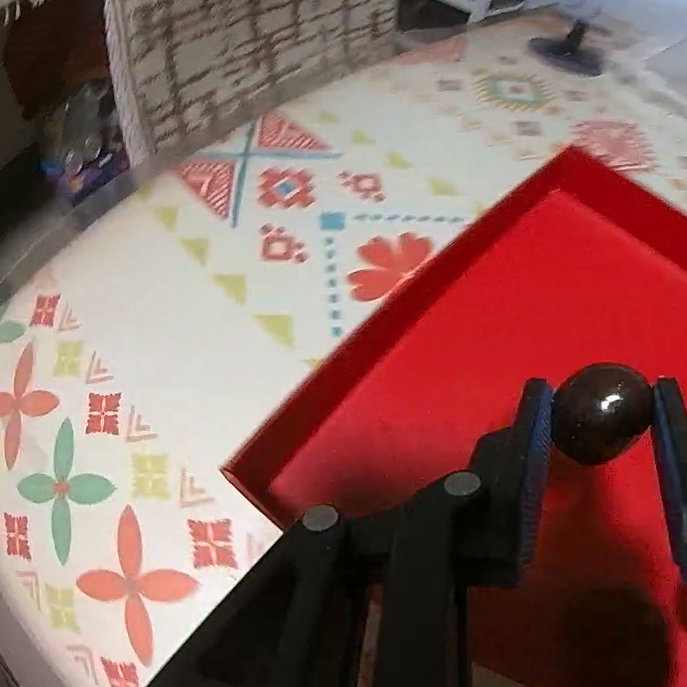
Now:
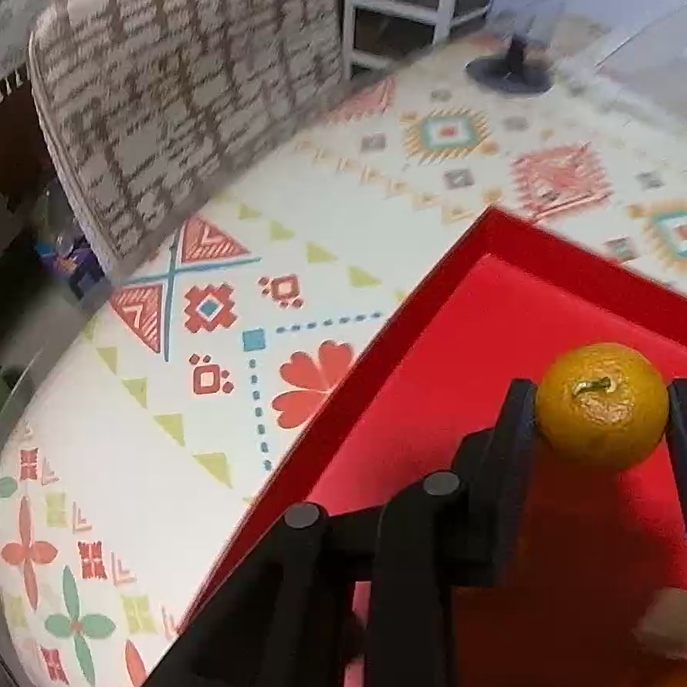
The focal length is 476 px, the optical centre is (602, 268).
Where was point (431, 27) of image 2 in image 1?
[466, 14]
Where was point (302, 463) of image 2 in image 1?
[390, 320]
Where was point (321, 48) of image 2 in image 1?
[380, 6]
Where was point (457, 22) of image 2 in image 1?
[492, 13]
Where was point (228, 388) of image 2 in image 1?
[301, 258]
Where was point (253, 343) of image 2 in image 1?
[331, 223]
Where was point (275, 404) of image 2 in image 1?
[350, 278]
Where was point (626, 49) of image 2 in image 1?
[674, 51]
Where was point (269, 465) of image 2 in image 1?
[339, 332]
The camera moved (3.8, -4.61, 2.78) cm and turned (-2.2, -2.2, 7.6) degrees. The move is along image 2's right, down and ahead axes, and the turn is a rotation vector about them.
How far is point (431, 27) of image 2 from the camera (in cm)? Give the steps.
Match in image 1: (466, 14)
Lens distortion: too large to triangulate
Depth ≈ 116.9 cm
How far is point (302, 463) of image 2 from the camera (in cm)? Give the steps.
Match in image 1: (390, 320)
Lens distortion: too large to triangulate
Depth ≈ 13.0 cm
